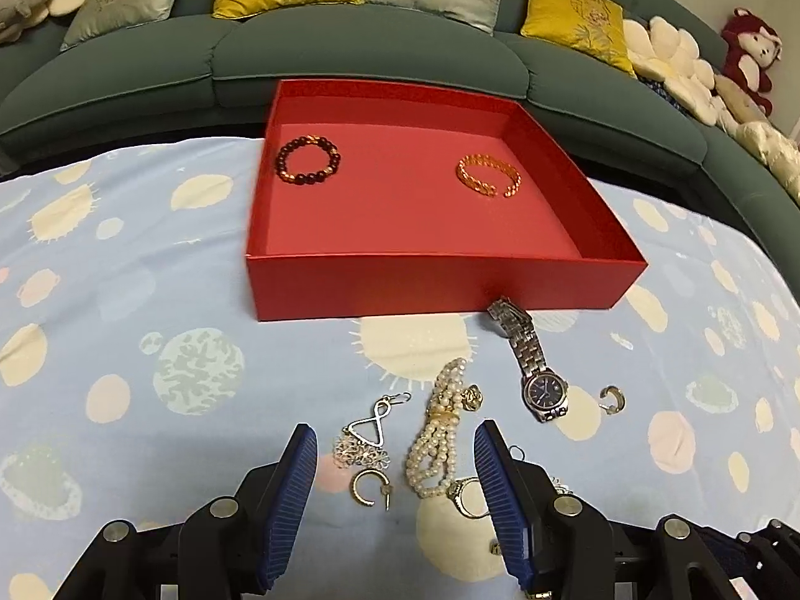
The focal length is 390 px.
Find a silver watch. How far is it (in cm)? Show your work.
Location: (545, 390)
Endpoints: (498, 299), (557, 417)
Apparent size = sqrt((557 - 498)^2 + (417 - 299)^2) = 132 px
True size: about 7.2 cm
Depth = focal length * true size / apparent size = 390 * 7.2 / 132 = 21.3 cm
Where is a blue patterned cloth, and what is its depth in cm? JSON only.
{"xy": [89, 370], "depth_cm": 16.3}
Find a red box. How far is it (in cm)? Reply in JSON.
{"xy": [389, 235], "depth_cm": 25.1}
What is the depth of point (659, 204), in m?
0.376
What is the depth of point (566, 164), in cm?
27.7
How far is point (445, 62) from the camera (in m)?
0.662
